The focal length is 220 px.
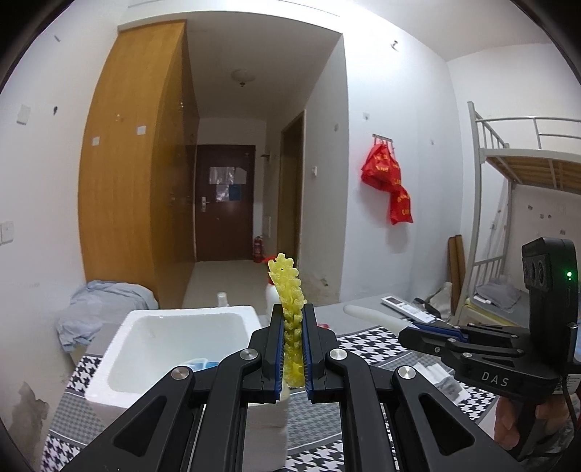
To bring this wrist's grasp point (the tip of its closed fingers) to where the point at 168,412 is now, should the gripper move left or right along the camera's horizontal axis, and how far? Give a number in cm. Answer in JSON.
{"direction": "left", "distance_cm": 3.6}

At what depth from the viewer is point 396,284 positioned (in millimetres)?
1751

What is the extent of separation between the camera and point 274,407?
140 mm

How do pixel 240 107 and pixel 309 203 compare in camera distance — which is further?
pixel 240 107

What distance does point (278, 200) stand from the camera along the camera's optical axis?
9.421ft

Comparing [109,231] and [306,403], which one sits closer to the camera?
[306,403]

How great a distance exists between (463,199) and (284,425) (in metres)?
2.715

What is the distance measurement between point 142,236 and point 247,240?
277.4 centimetres

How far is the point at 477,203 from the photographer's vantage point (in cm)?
103.7

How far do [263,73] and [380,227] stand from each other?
2.111 m

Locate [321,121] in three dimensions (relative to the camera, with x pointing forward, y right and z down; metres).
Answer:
(1.681, 0.255, -1.138)

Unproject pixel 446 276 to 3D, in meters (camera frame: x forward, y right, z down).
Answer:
(2.038, 1.695, 0.256)

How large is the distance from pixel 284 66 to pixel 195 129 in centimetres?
179.8

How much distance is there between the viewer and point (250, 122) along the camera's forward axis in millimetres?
3478

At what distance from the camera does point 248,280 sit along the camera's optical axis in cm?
297.1

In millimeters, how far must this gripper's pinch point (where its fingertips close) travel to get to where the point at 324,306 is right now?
541

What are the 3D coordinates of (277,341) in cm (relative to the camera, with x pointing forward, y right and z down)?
(8.8, -0.6, 3.7)

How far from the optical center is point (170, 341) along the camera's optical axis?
0.255m

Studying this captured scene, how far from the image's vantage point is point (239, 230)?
3.848m

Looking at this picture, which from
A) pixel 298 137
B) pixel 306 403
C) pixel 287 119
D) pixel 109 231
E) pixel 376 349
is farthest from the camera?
pixel 287 119

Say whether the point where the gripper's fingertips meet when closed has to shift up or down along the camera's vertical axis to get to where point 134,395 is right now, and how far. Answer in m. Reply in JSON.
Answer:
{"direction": "down", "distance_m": 0.077}

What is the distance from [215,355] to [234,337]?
4.3 cm

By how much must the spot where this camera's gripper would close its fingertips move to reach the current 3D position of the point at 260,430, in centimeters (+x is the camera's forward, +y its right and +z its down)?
(1.3, -2.6, 11.5)

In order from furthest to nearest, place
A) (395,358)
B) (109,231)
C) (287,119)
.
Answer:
(287,119)
(109,231)
(395,358)

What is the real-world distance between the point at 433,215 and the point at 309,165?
4.161ft

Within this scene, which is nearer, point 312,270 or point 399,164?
point 399,164

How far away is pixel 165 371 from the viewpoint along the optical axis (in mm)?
256
